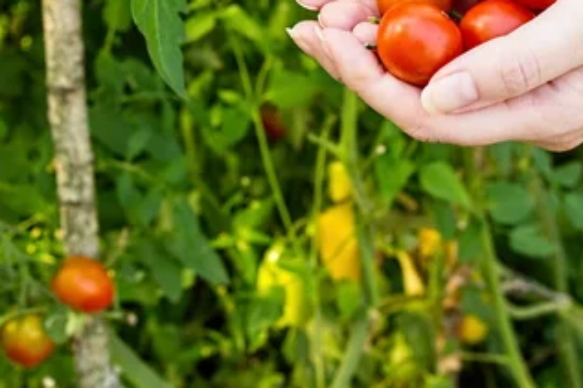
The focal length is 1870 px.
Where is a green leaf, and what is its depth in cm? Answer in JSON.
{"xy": [162, 2], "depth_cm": 65.2}
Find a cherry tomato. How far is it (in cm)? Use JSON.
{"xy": [416, 41], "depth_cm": 68.4}
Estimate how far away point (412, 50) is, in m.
0.685
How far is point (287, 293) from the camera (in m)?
0.920
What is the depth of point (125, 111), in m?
0.889
